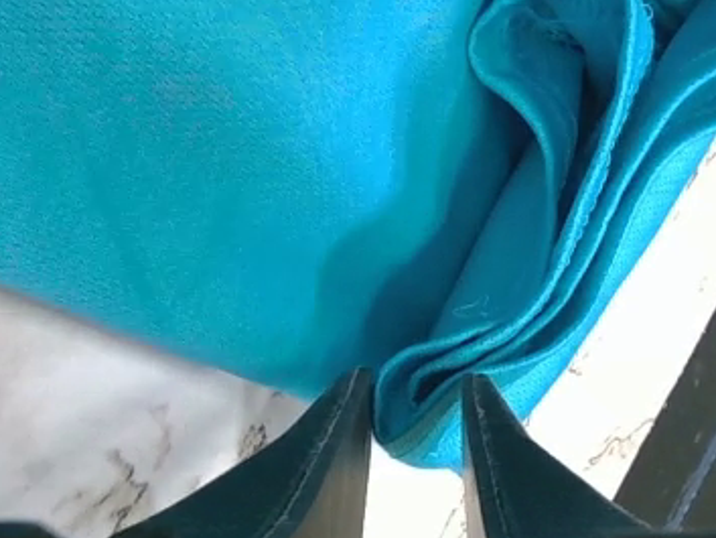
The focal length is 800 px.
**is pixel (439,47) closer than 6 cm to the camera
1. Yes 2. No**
2

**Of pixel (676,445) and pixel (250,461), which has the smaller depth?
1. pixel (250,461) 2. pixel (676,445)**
1

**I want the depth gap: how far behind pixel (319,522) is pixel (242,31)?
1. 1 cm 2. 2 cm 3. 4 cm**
3

